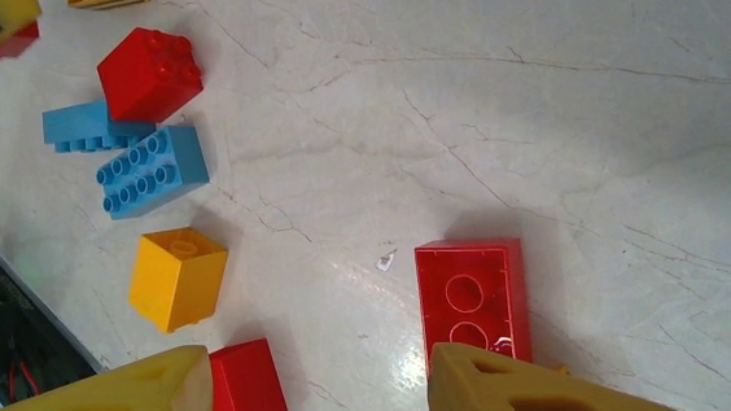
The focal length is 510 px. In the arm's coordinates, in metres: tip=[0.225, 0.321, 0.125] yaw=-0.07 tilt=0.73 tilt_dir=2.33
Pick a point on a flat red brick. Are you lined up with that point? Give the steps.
Flat red brick: at (472, 302)
Spot straight below the gripper: (469, 285)
Gap right in the picture: about 0.001 m
Gap up in the picture: about -0.006 m
Picture right, in the arm's axes = (cos(yaw), sin(yaw)) = (cos(-0.07), sin(-0.07)) = (0.998, -0.070)
Picture up, in the arm's axes = (-sin(yaw), cos(yaw)) = (0.070, 0.998)
Move = gap right * picture right + gap up * picture up = 0.001 * (0.998, -0.070) + (-0.006) * (0.070, 0.998) = (0.001, -0.006) m
Goal = tip + move = (0.225, 0.321) + (0.001, -0.006) = (0.226, 0.315) m
Distance to move = sqrt(0.001^2 + (-0.006)^2) = 0.006 m
Lined up (within 0.02 m)? 0.006 < 0.02, so yes
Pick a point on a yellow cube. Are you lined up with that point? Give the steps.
Yellow cube: at (176, 276)
Spot straight below the gripper: (469, 285)
Gap right in the picture: about -0.133 m
Gap up in the picture: about -0.007 m
Picture right, in the arm's axes = (cos(yaw), sin(yaw)) = (cos(-0.07), sin(-0.07)) = (0.998, -0.070)
Picture up, in the arm's axes = (-sin(yaw), cos(yaw)) = (0.070, 0.998)
Move = gap right * picture right + gap up * picture up = -0.133 * (0.998, -0.070) + (-0.007) * (0.070, 0.998) = (-0.133, 0.002) m
Goal = tip + move = (0.225, 0.321) + (-0.133, 0.002) = (0.092, 0.323) m
Distance to move = sqrt((-0.133)^2 + 0.002^2) = 0.133 m
Lined up (within 0.02 m)? 0.133 >= 0.02, so no
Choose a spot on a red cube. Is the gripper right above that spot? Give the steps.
Red cube: at (148, 73)
Spot straight below the gripper: (469, 285)
Gap right in the picture: about -0.147 m
Gap up in the picture: about 0.088 m
Picture right, in the arm's axes = (cos(yaw), sin(yaw)) = (cos(-0.07), sin(-0.07)) = (0.998, -0.070)
Picture up, in the arm's axes = (-sin(yaw), cos(yaw)) = (0.070, 0.998)
Move = gap right * picture right + gap up * picture up = -0.147 * (0.998, -0.070) + 0.088 * (0.070, 0.998) = (-0.141, 0.098) m
Goal = tip + move = (0.225, 0.321) + (-0.141, 0.098) = (0.084, 0.419) m
Distance to move = sqrt((-0.141)^2 + 0.098^2) = 0.172 m
Lined up (within 0.02 m)? 0.172 >= 0.02, so no
